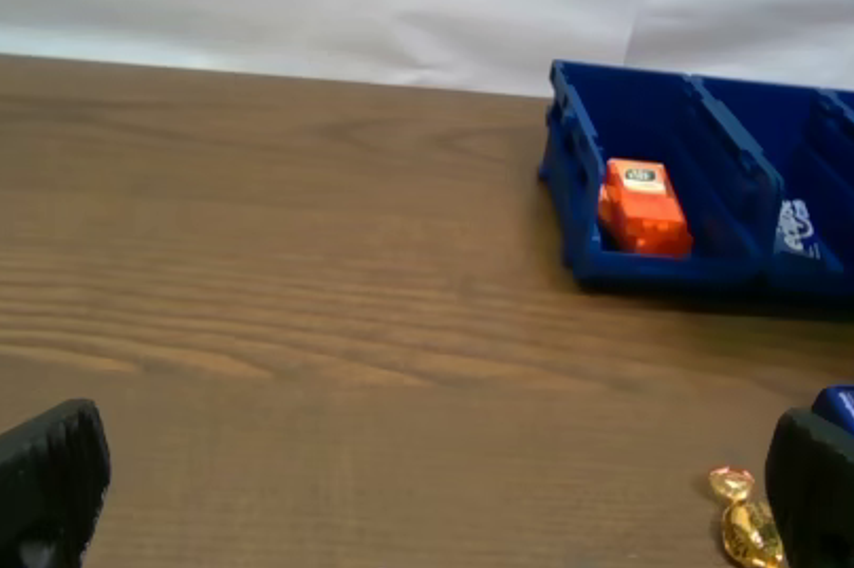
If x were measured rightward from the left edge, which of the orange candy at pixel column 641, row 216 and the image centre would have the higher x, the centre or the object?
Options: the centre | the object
the object
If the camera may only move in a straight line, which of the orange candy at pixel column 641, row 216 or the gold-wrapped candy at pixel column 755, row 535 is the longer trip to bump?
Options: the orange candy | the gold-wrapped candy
the orange candy
